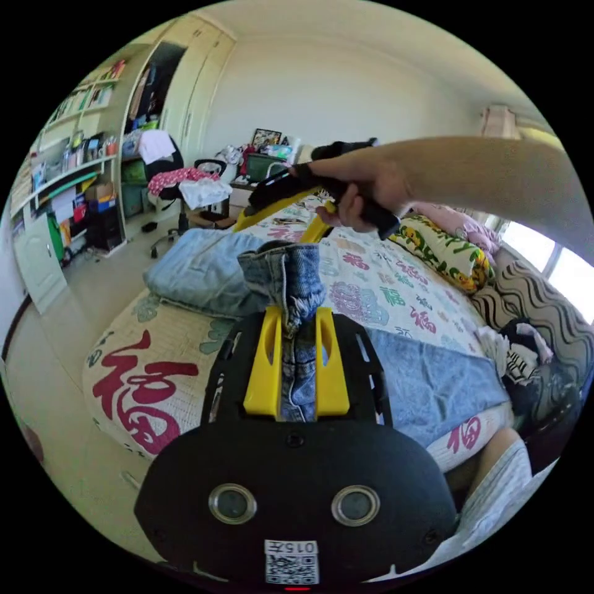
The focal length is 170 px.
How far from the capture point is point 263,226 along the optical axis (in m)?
0.967

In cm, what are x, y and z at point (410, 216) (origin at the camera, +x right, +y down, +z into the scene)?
(126.7, -99.3, 161.2)

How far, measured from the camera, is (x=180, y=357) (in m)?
0.315

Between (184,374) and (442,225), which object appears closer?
(184,374)

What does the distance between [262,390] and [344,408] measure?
1.37 inches

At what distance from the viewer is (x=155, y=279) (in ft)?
1.264

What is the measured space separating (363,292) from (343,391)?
628 millimetres

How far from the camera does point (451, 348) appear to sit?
1.716ft

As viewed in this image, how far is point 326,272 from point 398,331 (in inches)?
14.21

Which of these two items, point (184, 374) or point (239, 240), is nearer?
point (184, 374)

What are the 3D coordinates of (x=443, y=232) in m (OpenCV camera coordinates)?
(1.355, -0.671, 1.225)

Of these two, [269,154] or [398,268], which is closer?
[398,268]

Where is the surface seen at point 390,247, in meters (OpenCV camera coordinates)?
(0.740, -0.462, 1.277)

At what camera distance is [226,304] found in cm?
40.4

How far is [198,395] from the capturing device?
27.3 centimetres

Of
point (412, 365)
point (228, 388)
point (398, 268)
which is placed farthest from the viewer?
point (398, 268)

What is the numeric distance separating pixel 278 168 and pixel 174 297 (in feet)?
7.065

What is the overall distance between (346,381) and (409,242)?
1824 millimetres

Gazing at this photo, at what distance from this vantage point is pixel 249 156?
1.688 m

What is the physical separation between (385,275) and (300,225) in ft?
2.101

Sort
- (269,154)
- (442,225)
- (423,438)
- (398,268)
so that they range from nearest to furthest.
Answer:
(423,438), (398,268), (442,225), (269,154)

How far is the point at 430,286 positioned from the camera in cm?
90.9

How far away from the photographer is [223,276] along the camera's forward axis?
1.441ft
